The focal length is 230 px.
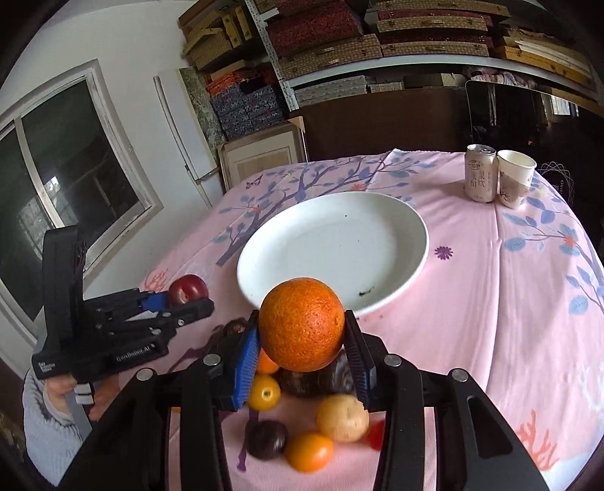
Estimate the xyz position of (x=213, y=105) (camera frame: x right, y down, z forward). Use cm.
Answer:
(-63.7, -107.1, 129.7)

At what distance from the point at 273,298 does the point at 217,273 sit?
0.31 m

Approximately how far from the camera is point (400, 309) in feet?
0.75

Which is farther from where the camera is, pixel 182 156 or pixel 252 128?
pixel 252 128

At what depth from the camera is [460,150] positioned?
819 mm

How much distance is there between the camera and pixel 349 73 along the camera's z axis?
898 mm

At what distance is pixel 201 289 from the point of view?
195 millimetres

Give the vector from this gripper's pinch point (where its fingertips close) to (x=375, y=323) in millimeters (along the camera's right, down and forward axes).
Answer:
(73, 31, 96)

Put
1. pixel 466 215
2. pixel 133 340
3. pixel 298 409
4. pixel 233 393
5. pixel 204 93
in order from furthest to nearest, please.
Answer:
pixel 204 93
pixel 466 215
pixel 298 409
pixel 133 340
pixel 233 393

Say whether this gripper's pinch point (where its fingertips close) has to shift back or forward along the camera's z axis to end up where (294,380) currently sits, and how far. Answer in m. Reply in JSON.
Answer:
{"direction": "forward", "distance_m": 0.057}

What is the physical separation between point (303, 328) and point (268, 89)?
1.46 metres

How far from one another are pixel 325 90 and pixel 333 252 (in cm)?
109.2

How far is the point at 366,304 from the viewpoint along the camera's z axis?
0.746 ft

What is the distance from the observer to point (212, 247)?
45.0 centimetres

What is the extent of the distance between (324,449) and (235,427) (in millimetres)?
100

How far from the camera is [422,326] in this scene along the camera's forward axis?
20.3cm

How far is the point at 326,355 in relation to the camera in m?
0.10

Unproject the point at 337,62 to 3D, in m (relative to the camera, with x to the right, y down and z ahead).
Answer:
(0.161, -0.925, 0.808)

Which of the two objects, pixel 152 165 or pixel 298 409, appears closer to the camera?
pixel 298 409

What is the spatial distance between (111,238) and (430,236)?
4.809 ft

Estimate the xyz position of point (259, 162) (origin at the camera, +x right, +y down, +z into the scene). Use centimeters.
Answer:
(-26.3, -57.0, 130.2)

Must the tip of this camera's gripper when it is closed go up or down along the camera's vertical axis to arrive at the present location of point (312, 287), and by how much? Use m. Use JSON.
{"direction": "up", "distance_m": 0.023}

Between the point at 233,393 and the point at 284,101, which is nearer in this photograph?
the point at 233,393

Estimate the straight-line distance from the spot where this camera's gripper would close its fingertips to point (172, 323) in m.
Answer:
0.10

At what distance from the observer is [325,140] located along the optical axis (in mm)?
1116

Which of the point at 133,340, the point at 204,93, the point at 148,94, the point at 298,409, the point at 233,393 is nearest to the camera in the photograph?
the point at 233,393

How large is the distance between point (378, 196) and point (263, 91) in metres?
1.25
